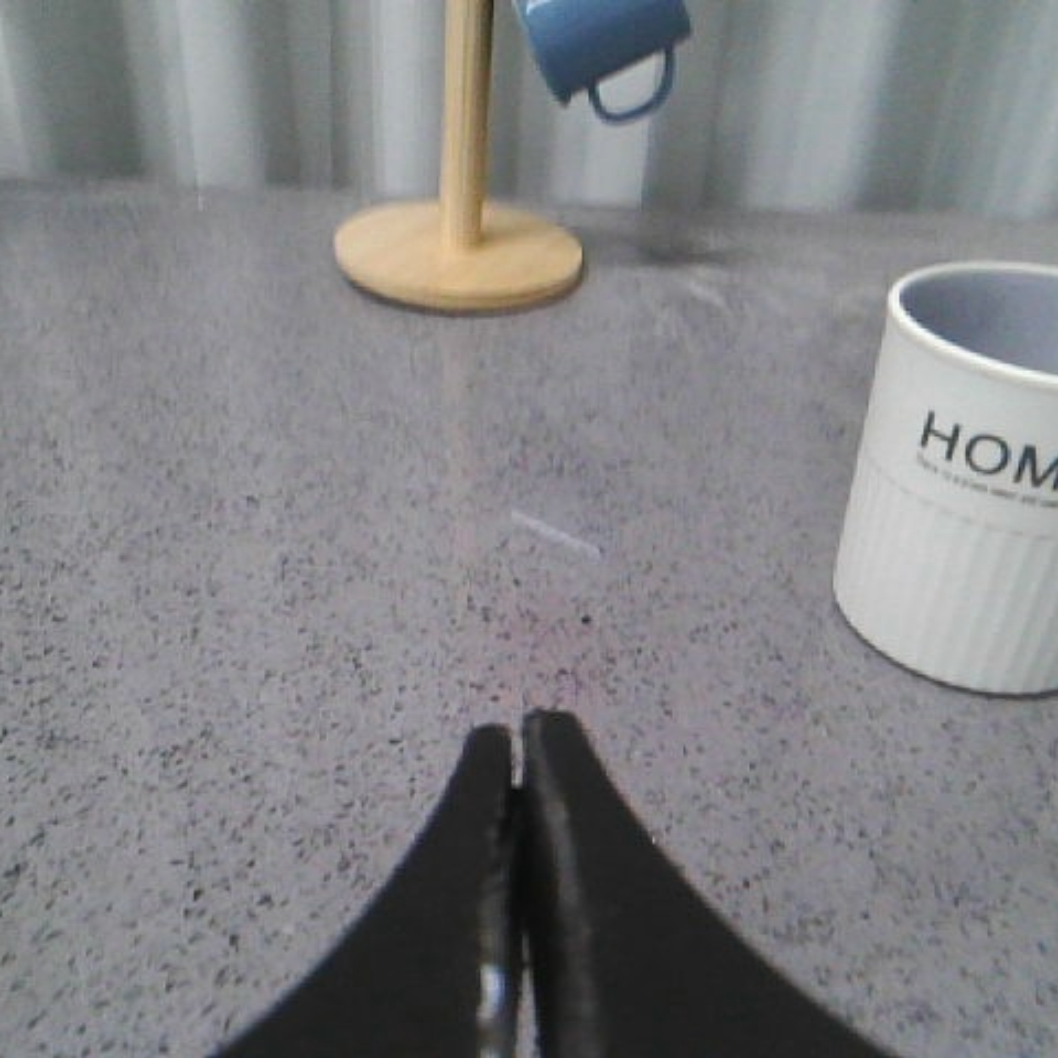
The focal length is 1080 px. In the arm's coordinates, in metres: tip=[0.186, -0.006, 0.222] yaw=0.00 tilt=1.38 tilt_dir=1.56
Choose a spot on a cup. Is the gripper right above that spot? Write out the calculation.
Cup: at (1043, 417)
Spot straight below the gripper: below the picture
Gap right in the picture ≈ 0.122 m
Gap up in the picture ≈ 0.142 m
Picture right, in the arm's axes = (cos(yaw), sin(yaw)) = (cos(0.00), sin(0.00)) = (1.000, 0.000)
Picture up, in the arm's axes = (-sin(yaw), cos(yaw)) = (0.000, 1.000)
Move = gap right × picture right + gap up × picture up = 0.122 × (1.000, 0.000) + 0.142 × (0.000, 1.000) = (0.122, 0.142) m
Goal = tip + move = (0.186, -0.006) + (0.122, 0.142) = (0.308, 0.136) m
Distance to move = √(0.122² + 0.142²) = 0.187 m
Lined up (within 0.02 m)? 0.187 ≥ 0.02, so no
